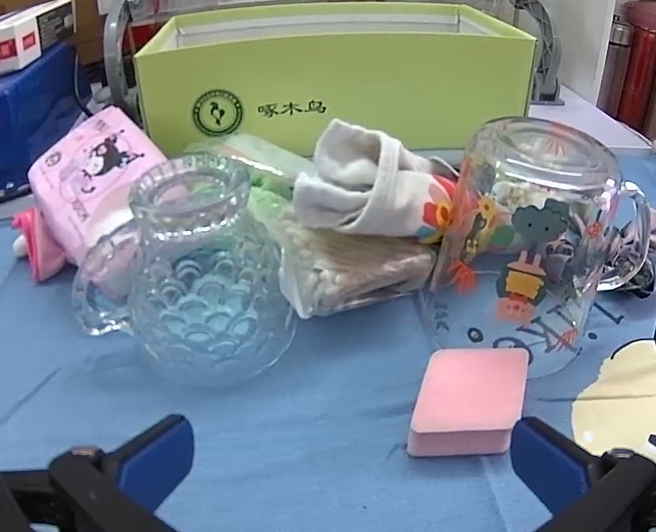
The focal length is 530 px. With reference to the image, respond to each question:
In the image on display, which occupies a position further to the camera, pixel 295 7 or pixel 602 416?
pixel 295 7

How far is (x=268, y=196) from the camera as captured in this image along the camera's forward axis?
0.909 ft

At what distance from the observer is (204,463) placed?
7.49 inches

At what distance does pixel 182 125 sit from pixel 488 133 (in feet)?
0.690

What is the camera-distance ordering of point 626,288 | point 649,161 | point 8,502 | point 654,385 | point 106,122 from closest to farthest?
1. point 8,502
2. point 654,385
3. point 626,288
4. point 106,122
5. point 649,161

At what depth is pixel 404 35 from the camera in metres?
0.312

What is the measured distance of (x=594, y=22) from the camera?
17.67 inches

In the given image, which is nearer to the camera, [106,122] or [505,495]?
[505,495]

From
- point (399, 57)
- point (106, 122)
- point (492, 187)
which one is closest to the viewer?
point (492, 187)

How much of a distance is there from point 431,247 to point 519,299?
6.4cm

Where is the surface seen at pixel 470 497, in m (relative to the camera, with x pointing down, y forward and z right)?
(0.085, 0.175, 0.052)

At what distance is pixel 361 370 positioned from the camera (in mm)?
227

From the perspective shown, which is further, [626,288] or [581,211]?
[626,288]

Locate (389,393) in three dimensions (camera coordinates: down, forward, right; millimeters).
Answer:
(54, 216, 26)

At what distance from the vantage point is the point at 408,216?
0.228 metres

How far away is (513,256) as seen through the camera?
19.1cm

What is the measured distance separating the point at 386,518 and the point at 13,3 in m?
0.639

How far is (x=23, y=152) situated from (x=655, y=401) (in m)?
0.433

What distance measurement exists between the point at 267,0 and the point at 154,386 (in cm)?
42.6

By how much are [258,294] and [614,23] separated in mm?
657

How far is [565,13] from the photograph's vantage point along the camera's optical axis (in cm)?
49.4

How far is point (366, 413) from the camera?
209 millimetres

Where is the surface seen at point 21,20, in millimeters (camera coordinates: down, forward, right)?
(-203, 343, -253)
